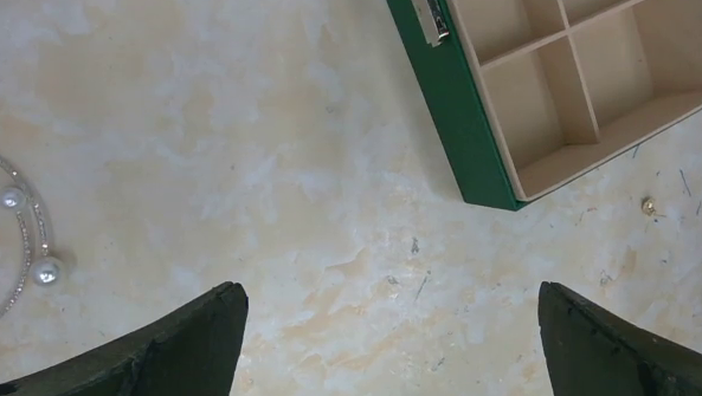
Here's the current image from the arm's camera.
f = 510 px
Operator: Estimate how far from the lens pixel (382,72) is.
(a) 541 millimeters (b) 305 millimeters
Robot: b
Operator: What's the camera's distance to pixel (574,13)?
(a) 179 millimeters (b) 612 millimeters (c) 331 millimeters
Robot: c
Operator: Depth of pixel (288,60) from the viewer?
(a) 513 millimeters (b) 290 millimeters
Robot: b
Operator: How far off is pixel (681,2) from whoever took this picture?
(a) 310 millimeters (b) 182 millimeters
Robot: a
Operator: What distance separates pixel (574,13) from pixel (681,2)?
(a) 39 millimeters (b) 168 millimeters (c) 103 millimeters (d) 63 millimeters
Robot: d
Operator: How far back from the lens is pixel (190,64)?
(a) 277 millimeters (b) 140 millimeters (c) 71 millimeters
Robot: a
